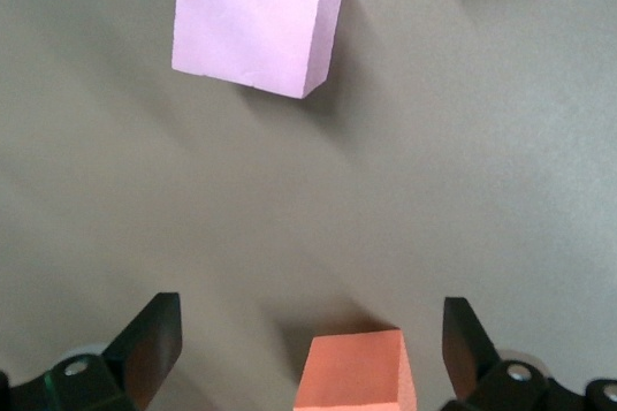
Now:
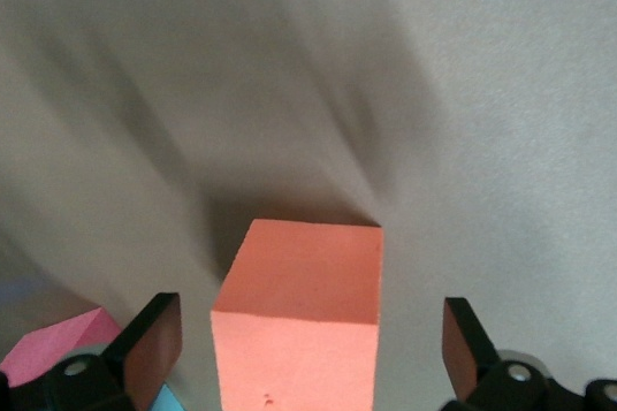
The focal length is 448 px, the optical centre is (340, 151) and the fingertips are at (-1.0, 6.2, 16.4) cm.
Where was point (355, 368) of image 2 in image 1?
out of view
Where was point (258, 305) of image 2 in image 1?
[322, 400]
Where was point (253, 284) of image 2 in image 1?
[318, 386]
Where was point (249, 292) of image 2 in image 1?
[315, 392]
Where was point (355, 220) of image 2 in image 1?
[381, 327]
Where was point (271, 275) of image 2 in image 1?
[328, 377]
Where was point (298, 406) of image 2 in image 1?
out of view
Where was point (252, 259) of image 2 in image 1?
[316, 368]
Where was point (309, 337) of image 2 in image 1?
out of view
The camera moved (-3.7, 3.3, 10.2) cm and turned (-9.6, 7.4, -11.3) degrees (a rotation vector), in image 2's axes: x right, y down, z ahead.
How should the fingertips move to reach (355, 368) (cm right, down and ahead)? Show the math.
In image 1: out of view, so can't triangulate
Estimated depth ≈ 16.3 cm
Right of the camera = (x − centre x) × depth / focal length = (355 − 340) × 16.3 / 448 = 0.5 cm
Down from the camera = (y − centre y) × depth / focal length = (368 − 151) × 16.3 / 448 = 7.9 cm
From the fingertips = (right, down, depth) − fingertips = (0.5, 7.9, 16.3) − (-1.0, 6.2, 16.4) = (1.5, 1.7, -0.1) cm
Would the fingertips close on that exact spot? maybe
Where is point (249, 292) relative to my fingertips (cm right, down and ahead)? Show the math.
In image 1: (315, 392)
Lens distortion: small, but the parallax is too slight for a reliable depth
Estimated depth ≈ 16.6 cm
Right of the camera = (x − centre x) × depth / focal length = (249 − 340) × 16.6 / 448 = -3.4 cm
Down from the camera = (y − centre y) × depth / focal length = (292 − 151) × 16.6 / 448 = 5.2 cm
From the fingertips = (right, down, depth) − fingertips = (-3.4, 5.2, 16.6) − (-1.0, 6.2, 16.4) = (-2.4, -1.0, 0.2) cm
Would the fingertips close on that exact spot? maybe
